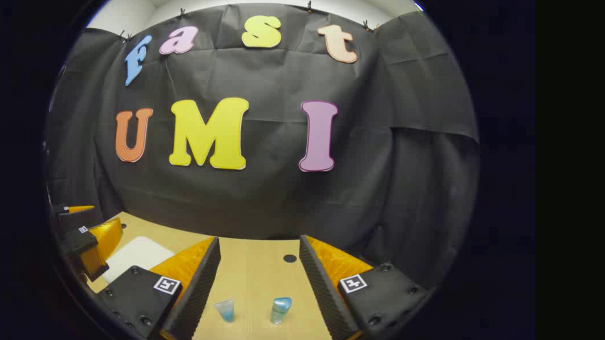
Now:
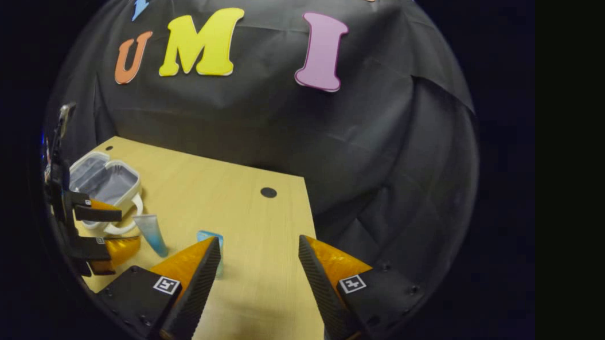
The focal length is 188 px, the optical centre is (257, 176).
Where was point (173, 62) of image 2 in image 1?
[184, 152]
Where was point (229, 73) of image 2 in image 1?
[243, 167]
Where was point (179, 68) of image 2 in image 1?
[191, 159]
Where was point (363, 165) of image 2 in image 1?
[359, 219]
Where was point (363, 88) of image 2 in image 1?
[351, 157]
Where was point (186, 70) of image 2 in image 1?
[199, 162]
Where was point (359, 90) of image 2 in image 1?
[348, 159]
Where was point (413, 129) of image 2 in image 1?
[395, 178]
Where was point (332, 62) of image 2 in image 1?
[327, 145]
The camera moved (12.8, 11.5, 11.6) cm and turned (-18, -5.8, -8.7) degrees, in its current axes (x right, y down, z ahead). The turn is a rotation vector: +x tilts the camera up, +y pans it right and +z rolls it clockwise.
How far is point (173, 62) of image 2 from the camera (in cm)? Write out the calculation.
Same point in image 1: (184, 152)
Lens distortion: too large to triangulate
Depth by eye ≈ 54.1 cm
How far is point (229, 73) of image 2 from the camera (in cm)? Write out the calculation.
Same point in image 1: (243, 167)
Lens distortion: too large to triangulate
Depth by eye ≈ 54.1 cm
